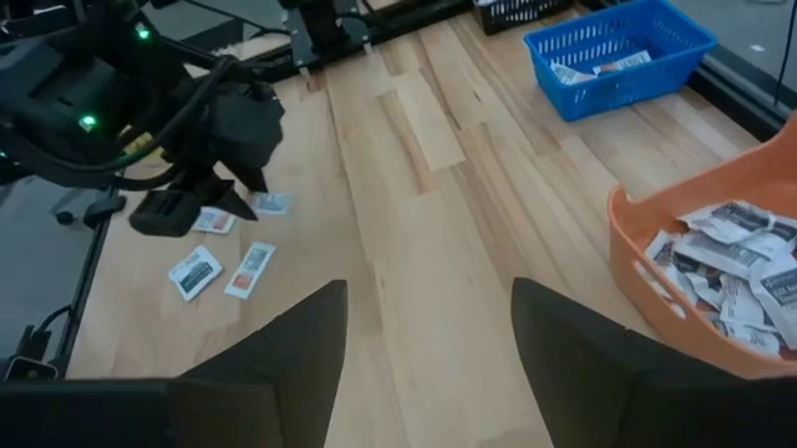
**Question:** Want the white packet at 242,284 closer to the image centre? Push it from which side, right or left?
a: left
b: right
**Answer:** a

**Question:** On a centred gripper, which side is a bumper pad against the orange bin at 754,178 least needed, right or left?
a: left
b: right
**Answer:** a

